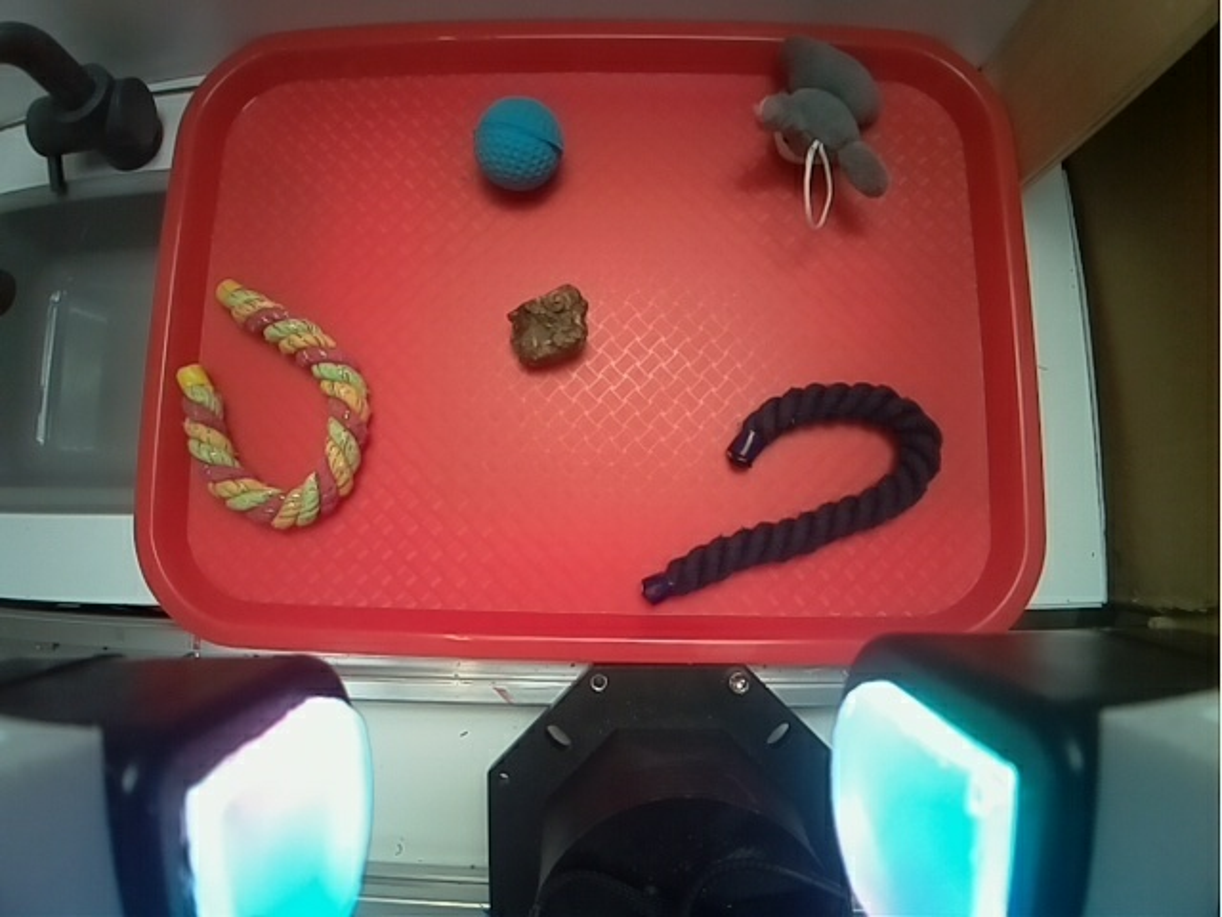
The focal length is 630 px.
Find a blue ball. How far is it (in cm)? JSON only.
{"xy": [520, 144], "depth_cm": 28.0}
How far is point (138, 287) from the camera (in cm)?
31.0
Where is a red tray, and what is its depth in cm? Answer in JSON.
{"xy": [575, 556], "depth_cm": 29.5}
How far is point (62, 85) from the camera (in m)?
0.268
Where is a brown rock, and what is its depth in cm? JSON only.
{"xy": [548, 323], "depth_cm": 28.8}
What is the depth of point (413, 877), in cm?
28.1
